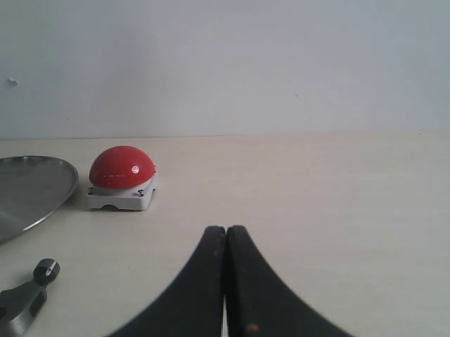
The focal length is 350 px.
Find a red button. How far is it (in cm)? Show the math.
Pixel: (121, 168)
Endpoints: (89, 176), (157, 179)
Size in the image = √((157 - 89)² + (179 - 176)²) = 68 px
Real size ≈ 9.5 cm
Depth = focal length · real size / size in the image = 350 · 9.5 / 68 = 48.9 cm
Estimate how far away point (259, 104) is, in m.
0.657
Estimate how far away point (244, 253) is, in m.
0.095
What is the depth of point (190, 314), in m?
0.068
